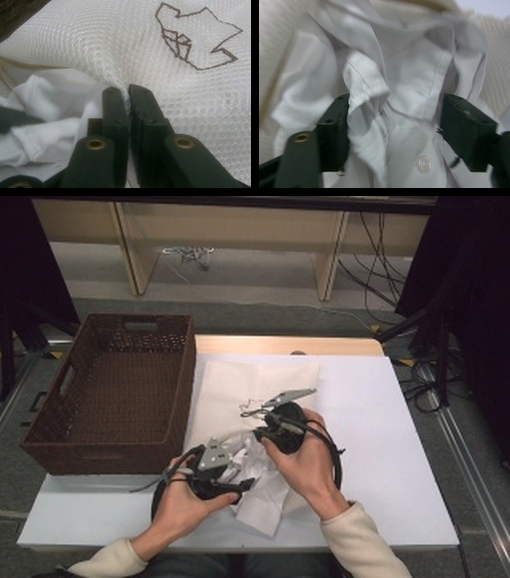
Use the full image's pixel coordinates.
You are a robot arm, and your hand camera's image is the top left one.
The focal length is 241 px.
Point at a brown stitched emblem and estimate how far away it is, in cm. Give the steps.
Position in the image: (195, 35)
Opposite edges: (157, 11), (236, 59)
Size in pixels = √((236 - 157)² + (59 - 11)²) = 92 px
Physical size ≈ 6.9 cm
Distance from the camera = focal length · physical size / size in pixels = 241 · 6.9 / 92 = 18.1 cm
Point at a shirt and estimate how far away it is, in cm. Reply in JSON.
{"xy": [45, 111], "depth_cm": 15.6}
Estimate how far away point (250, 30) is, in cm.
20.7
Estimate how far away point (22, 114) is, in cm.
15.9
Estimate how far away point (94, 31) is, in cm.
14.9
